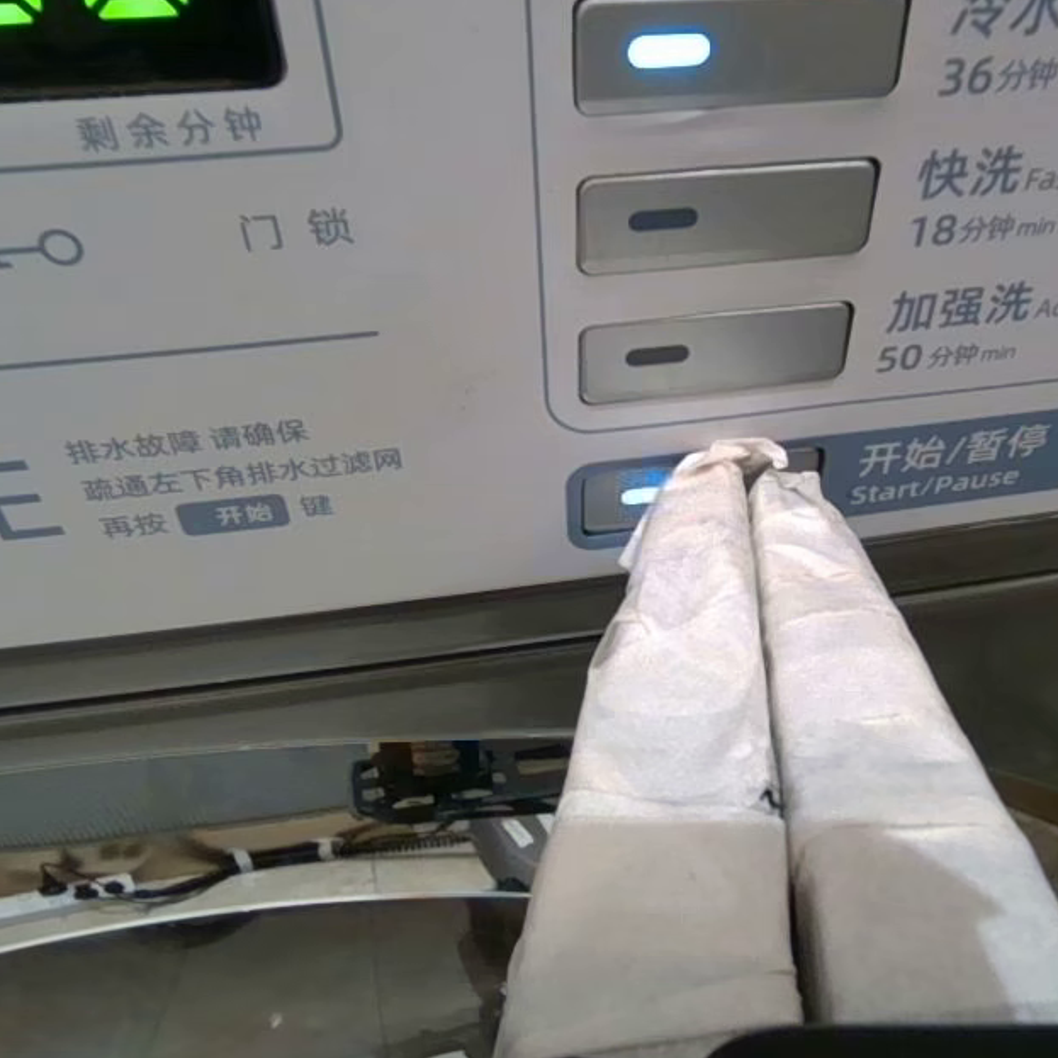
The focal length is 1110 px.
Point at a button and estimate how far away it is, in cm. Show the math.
Location: (736, 45)
Edges: (575, 56), (900, 39)
Size in pixels = √((900 − 575)² + (56 − 39)²) = 325 px
Actual size ≈ 2.5 cm
Distance from the camera = focal length × actual size ÷ size in pixels = 1110 × 2.5 ÷ 325 = 8.5 cm
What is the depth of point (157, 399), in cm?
10.1
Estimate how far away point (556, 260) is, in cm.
9.6
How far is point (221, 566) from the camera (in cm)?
11.7
